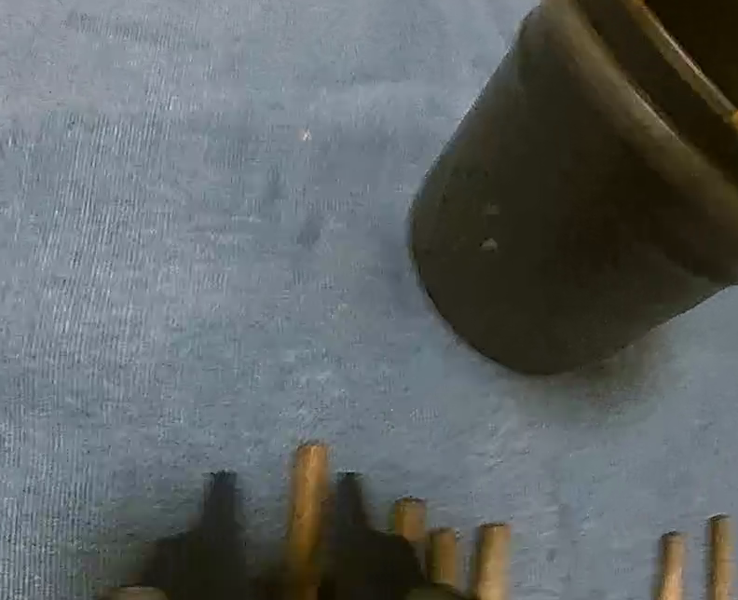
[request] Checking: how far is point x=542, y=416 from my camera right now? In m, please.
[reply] roughly 0.157 metres
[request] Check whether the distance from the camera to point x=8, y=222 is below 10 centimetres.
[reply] nope
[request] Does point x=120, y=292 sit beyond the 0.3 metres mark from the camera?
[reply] nope
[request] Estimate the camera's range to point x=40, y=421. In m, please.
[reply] roughly 0.117 metres
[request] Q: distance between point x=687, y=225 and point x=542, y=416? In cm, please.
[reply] roughly 8.7 centimetres
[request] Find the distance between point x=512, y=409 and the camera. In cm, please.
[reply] roughly 15.5 centimetres
